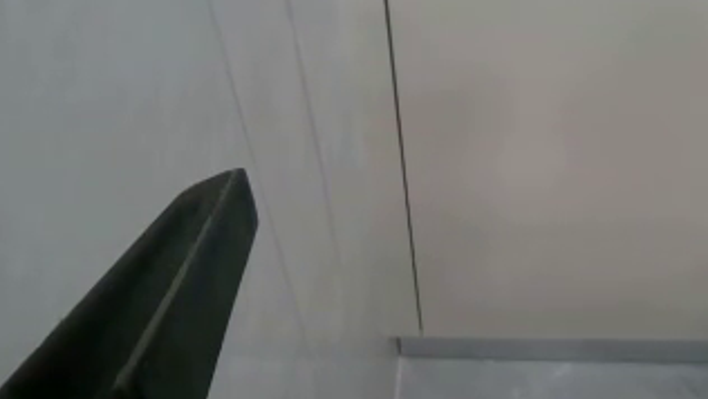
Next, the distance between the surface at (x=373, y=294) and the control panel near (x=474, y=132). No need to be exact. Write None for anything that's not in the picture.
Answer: None
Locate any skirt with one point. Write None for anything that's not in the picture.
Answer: None
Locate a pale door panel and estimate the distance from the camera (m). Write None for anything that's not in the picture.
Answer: (x=657, y=77), 0.50 m
